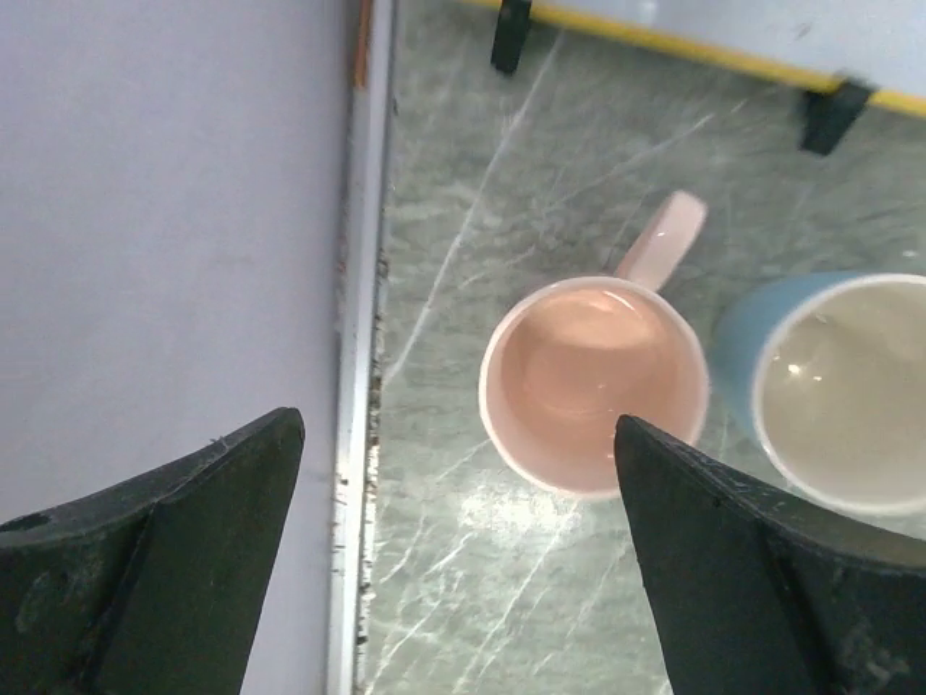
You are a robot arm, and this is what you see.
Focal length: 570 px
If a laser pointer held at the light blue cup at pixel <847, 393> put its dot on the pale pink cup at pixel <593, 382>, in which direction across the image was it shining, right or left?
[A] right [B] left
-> B
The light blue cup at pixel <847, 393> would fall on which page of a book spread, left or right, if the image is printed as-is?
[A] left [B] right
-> B
